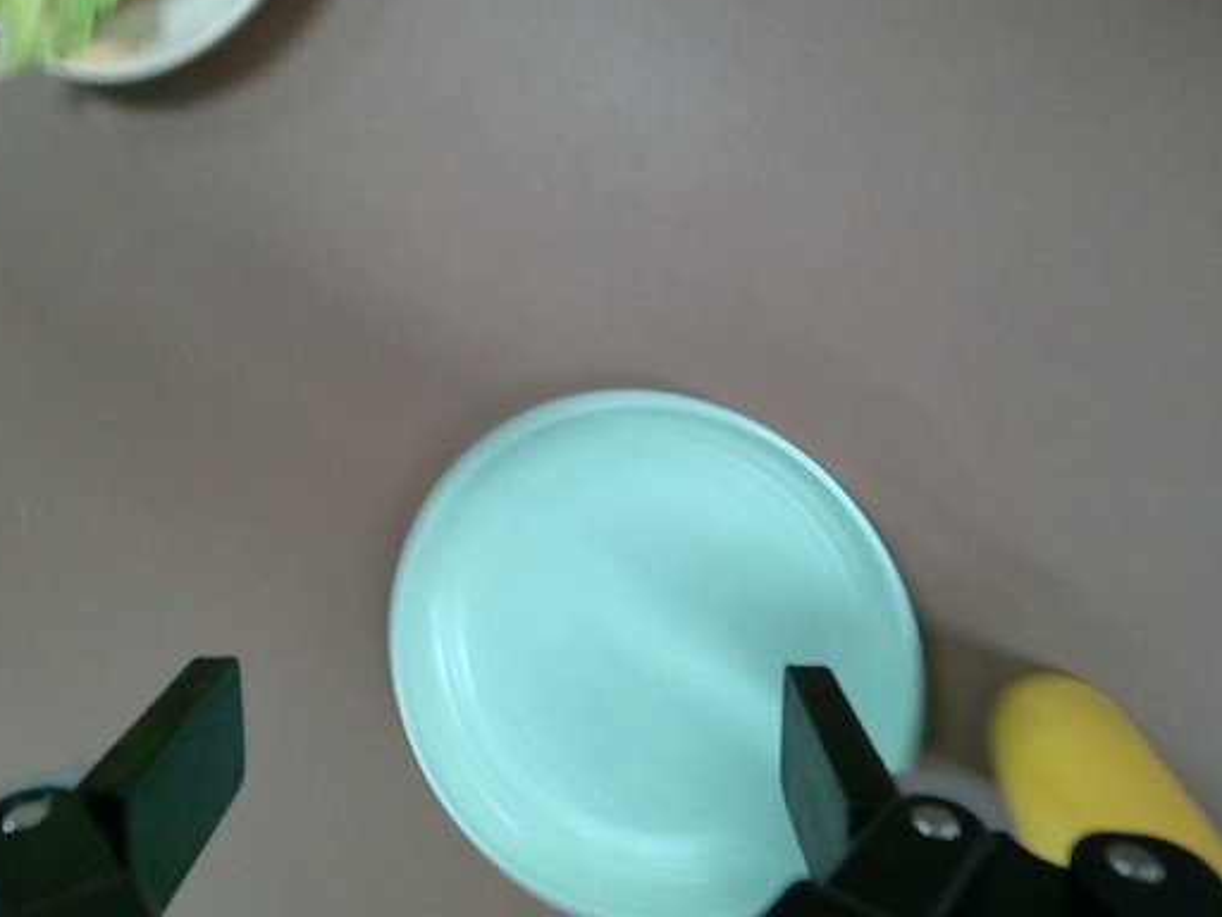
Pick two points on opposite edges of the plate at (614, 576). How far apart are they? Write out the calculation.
Real size ≈ 19.8 cm
Edges: (471, 837), (817, 468)
Apparent size = √((817 - 471)² + (837 - 468)²) = 506 px
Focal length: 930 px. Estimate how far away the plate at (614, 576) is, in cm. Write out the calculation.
Distance = focal length × real size / apparent size = 930 × 19.8 / 506 = 36.4 cm
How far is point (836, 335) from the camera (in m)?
0.35
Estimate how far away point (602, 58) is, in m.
0.37
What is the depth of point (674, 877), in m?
0.34
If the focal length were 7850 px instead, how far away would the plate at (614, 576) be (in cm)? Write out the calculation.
Distance = focal length × real size / apparent size = 7850 × 19.8 / 506 = 307.2 cm
